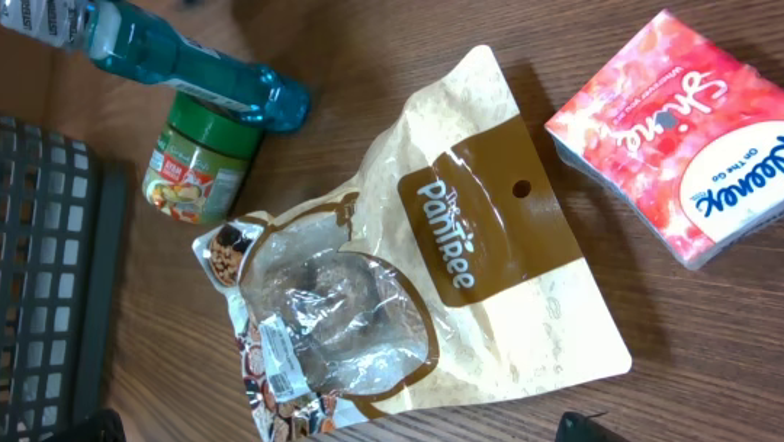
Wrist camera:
Which side should I shove the green-lidded jar at x=206, y=144 from, right or left, so it slides out of the frame across the more distant side edge? Answer: left
Within the frame, could more equal-width items be lined up side by side to the right of the blue liquid bottle at x=129, y=41 than to its left? Answer: yes
If this photo were flipped top-to-bottom, on which side would the green-lidded jar at x=206, y=144 appear, right or left? Answer: left
In an upside-down mirrored copy of this picture, flipped only top to bottom, which half holds the blue liquid bottle at x=129, y=41: left or right? Answer: left
